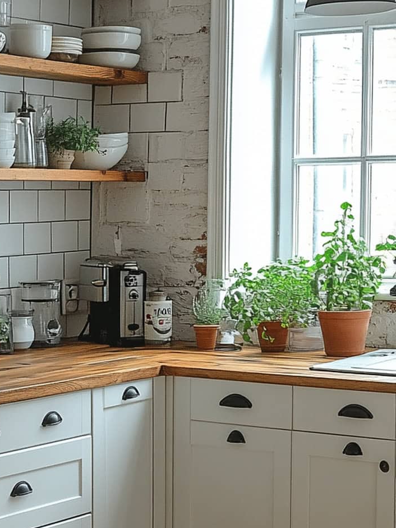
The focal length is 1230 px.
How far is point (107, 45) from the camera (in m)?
4.891
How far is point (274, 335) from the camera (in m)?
4.590
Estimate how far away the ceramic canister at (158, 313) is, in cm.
480.9
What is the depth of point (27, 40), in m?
4.477
